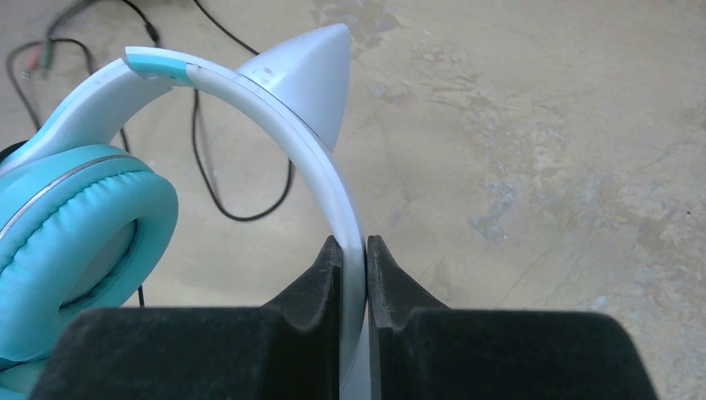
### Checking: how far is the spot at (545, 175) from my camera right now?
334 millimeters.

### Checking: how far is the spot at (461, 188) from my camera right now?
340 millimeters.

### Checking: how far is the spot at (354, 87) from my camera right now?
371 millimeters.

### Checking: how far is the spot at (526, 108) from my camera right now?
348 millimeters.

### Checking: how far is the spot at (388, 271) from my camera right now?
102 millimeters.

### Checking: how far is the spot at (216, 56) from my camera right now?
394 millimeters.

